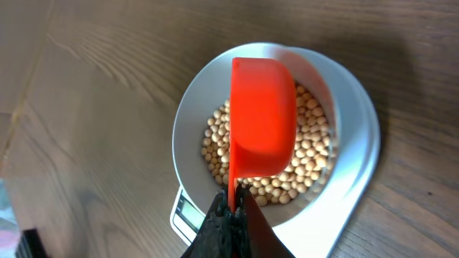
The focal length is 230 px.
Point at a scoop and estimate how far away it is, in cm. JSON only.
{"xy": [262, 99], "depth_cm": 9.4}
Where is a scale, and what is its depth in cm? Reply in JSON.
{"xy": [308, 233], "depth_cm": 17.5}
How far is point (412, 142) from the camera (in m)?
0.165
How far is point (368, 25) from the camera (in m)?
0.192
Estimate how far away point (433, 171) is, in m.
0.157
